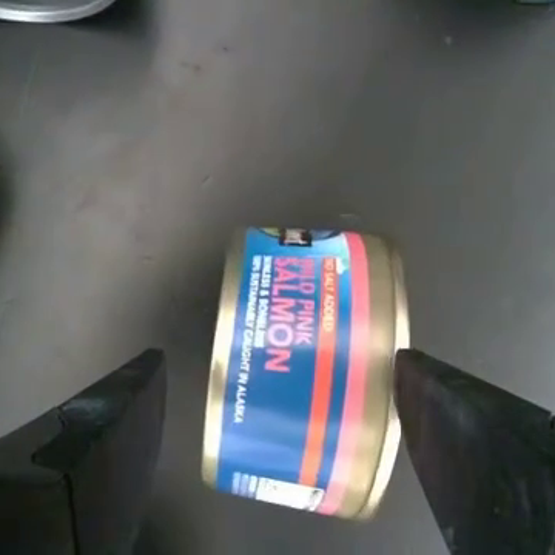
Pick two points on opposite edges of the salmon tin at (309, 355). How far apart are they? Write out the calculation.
Real span ≈ 7.1 cm
Edge pixels: (294, 507), (323, 231)
Span in pixels = √((323 − 294)² + (507 − 231)²) = 278 px
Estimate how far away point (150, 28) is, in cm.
18.6
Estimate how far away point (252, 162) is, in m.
0.19
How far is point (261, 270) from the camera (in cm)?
12.4
